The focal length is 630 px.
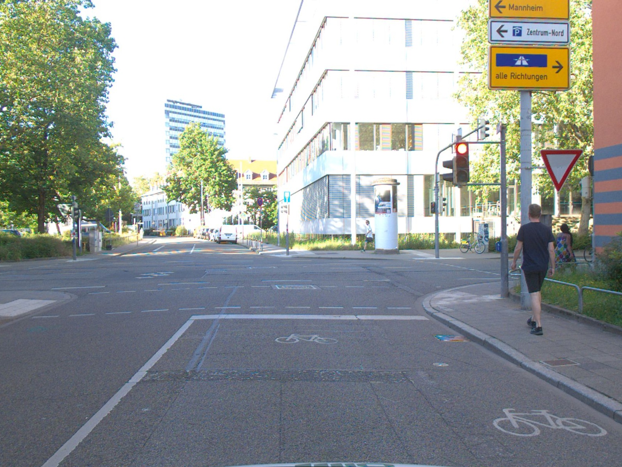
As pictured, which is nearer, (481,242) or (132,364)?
(132,364)

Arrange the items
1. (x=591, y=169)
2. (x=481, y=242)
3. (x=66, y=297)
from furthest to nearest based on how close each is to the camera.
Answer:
(x=481, y=242), (x=591, y=169), (x=66, y=297)

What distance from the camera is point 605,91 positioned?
1684 cm

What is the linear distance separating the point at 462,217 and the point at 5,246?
31.7 metres

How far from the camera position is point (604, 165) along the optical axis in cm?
1691

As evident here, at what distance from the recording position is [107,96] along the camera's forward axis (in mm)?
40781

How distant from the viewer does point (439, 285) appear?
1722 centimetres

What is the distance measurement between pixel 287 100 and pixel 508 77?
6780 centimetres

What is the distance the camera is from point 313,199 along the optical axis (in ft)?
183

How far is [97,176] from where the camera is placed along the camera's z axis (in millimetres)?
45030

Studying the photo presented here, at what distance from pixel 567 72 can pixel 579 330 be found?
4641mm

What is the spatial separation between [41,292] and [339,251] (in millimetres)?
23722

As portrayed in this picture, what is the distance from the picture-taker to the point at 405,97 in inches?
1884

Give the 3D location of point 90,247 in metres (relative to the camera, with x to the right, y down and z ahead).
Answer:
(-15.53, 0.93, 44.18)

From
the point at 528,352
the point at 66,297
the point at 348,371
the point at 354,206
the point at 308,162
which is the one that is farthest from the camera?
the point at 308,162

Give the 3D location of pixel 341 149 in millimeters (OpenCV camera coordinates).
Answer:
(2361, -6118, 47904)

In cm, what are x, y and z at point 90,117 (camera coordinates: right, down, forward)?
(-1189, -595, 3381)

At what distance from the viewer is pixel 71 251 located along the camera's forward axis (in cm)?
3770

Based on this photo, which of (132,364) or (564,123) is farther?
(564,123)

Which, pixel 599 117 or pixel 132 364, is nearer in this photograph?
pixel 132 364

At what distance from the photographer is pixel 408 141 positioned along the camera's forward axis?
5001cm

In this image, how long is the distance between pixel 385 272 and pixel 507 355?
13.3 metres

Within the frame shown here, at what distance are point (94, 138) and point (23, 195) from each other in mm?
9441
